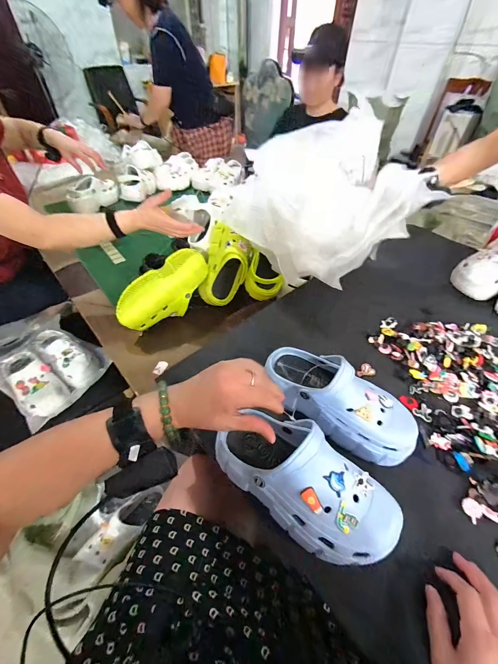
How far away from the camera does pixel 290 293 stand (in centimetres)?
71.4

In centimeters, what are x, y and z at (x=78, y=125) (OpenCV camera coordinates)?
(-101.4, -122.9, 161.7)

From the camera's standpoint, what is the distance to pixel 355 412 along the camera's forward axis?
0.39m

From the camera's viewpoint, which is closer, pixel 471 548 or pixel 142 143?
pixel 471 548

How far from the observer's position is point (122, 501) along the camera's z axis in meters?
0.65

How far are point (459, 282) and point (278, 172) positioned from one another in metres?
0.52

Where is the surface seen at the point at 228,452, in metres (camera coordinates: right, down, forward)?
(-0.028, 0.165, 0.375)

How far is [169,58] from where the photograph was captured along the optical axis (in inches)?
56.02

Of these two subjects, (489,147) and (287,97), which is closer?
(489,147)

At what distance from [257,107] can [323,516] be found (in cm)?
231.1

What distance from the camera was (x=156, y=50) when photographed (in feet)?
4.72

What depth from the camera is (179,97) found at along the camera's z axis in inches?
60.76

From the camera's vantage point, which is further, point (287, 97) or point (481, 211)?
point (481, 211)

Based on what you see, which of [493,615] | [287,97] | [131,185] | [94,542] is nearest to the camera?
[493,615]

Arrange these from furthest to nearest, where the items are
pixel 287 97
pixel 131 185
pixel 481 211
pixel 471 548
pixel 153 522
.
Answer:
pixel 481 211 → pixel 287 97 → pixel 131 185 → pixel 153 522 → pixel 471 548

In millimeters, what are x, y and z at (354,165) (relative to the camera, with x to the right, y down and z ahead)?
(233, -370, 604)

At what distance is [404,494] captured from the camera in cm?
45.0

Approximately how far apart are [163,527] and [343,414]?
0.40 meters

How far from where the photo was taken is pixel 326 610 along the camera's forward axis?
446 mm

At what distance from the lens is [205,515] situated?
532 millimetres

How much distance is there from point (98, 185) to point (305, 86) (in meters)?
0.92

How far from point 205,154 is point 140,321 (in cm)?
142.8

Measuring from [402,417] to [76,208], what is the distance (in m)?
1.29
